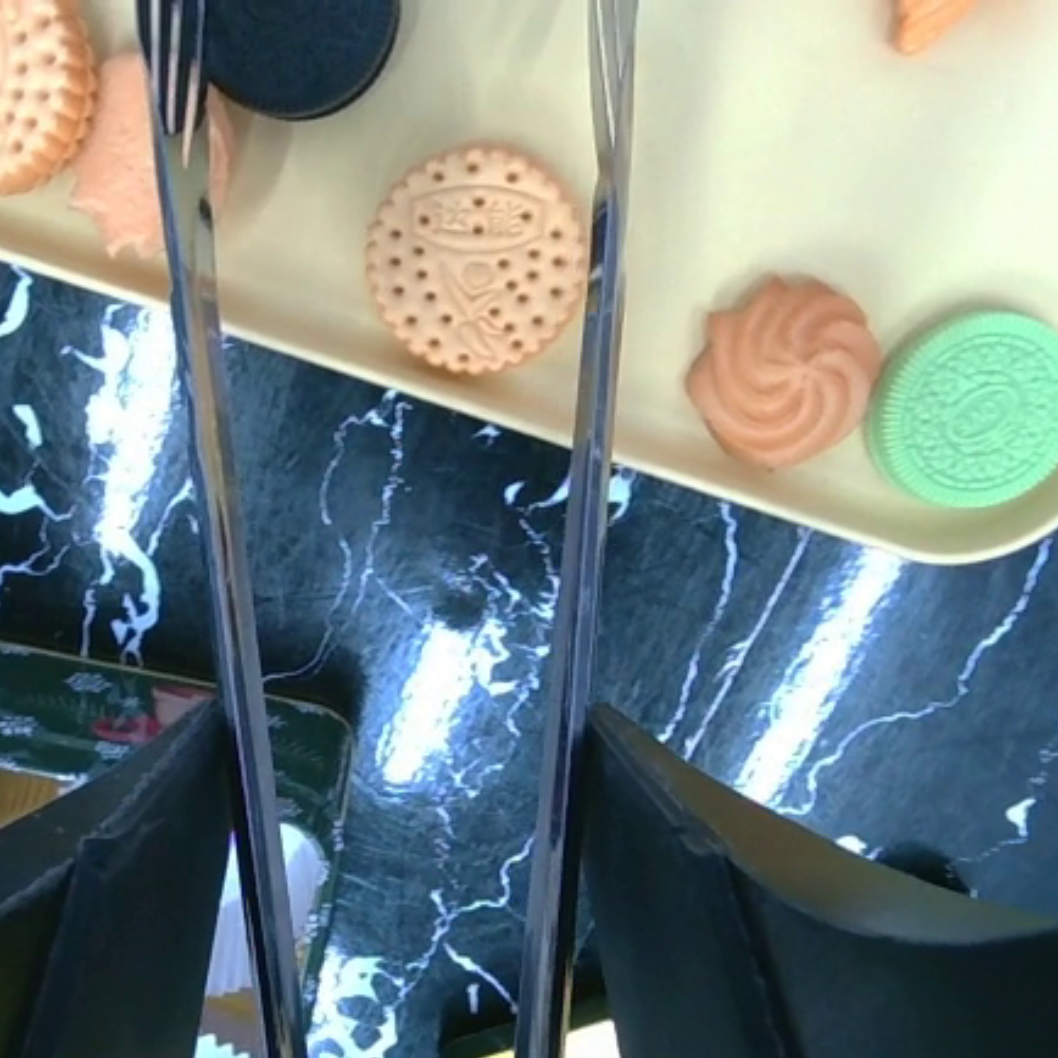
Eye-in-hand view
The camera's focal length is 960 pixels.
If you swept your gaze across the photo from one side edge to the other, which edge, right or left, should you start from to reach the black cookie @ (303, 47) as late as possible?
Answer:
Right
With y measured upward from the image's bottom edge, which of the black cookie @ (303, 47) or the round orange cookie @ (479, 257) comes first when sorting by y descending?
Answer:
The black cookie
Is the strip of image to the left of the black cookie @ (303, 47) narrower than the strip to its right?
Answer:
Yes
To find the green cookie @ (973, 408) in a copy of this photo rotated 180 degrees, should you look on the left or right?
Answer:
Left
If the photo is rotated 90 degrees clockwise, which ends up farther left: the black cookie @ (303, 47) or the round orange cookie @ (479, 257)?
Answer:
The round orange cookie
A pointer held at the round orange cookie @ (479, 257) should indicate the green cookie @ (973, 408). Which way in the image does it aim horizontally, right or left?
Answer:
Right
